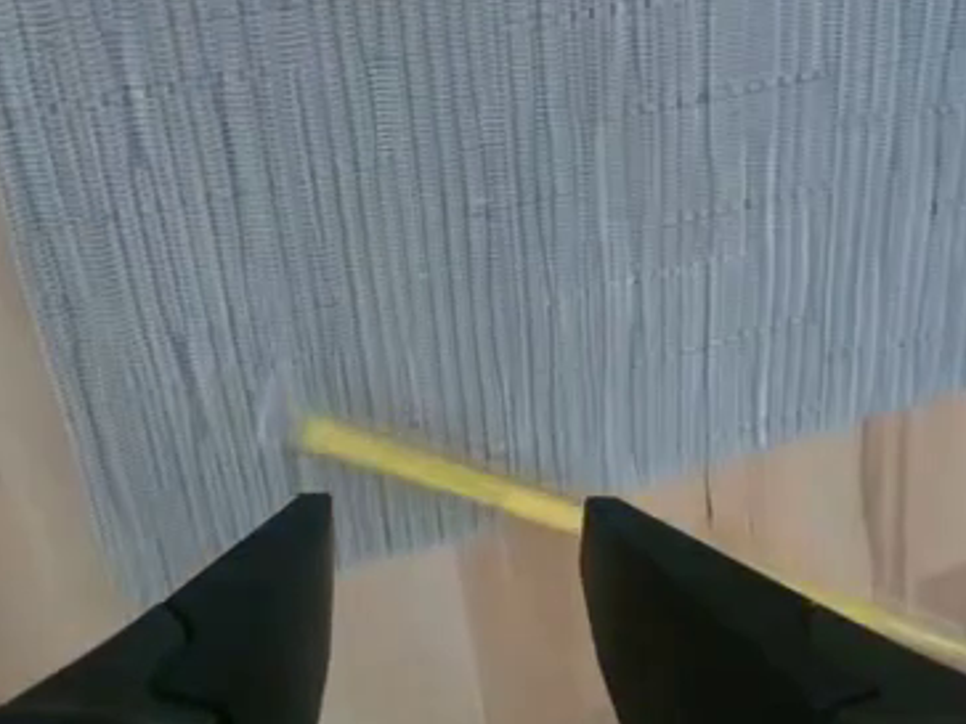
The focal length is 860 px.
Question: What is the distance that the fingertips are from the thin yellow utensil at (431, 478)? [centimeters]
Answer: ~10.6 centimeters

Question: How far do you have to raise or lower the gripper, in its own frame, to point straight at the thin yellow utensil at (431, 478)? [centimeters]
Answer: down by 4.2 centimeters

